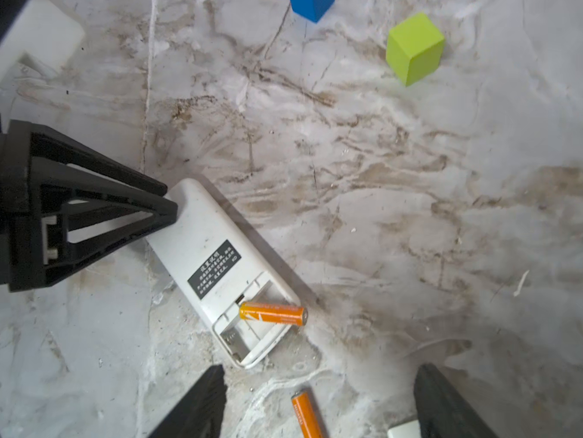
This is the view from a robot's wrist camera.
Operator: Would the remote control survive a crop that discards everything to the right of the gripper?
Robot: yes
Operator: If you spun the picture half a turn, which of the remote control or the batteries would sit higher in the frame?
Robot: the batteries
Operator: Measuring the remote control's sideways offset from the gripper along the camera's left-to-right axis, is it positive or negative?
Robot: negative
